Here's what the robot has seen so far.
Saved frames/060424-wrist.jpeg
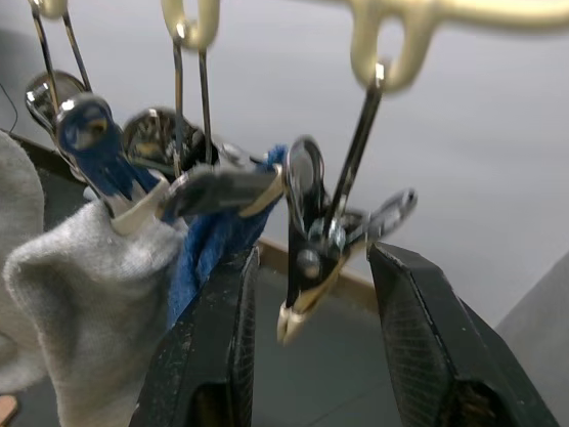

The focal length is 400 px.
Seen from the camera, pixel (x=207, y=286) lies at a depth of 80 millimeters.
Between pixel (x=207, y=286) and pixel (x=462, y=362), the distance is 48 millimeters.
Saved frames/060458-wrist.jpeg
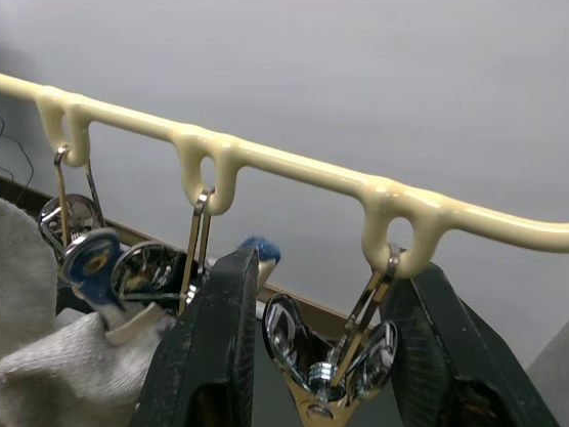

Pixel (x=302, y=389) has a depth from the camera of 88 millimeters.
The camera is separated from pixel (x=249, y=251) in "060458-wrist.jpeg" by 88 millimeters.
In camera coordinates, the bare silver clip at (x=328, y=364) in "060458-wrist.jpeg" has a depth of 88 millimeters.
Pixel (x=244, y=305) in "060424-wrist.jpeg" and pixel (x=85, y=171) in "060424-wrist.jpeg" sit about 90 millimeters from each other.
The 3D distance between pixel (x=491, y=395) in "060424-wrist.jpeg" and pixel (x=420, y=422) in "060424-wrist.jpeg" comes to 16 millimeters.
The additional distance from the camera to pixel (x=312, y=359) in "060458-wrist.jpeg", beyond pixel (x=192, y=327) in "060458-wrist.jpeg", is 22 millimeters.
